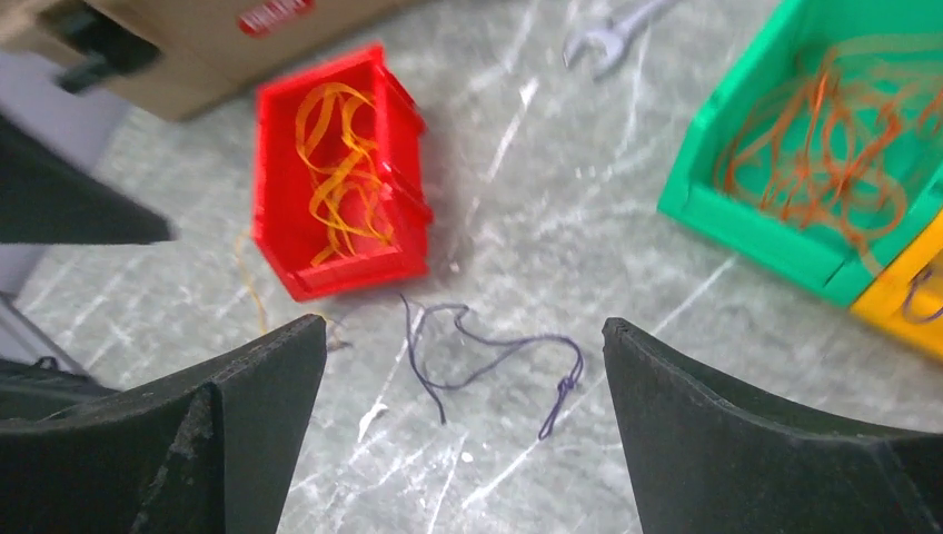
Is the right half of the image free of the part of the yellow plastic bin located at 899,306? Return JSON.
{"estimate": "no"}

Which vertical edge of the picture, left or right, is nearest to the yellow plastic bin located at 899,306? Return JSON.
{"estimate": "right"}

Would someone who claims the red plastic bin located at 289,234 lies left of the image centre be mistaken? Return JSON.
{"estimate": "no"}

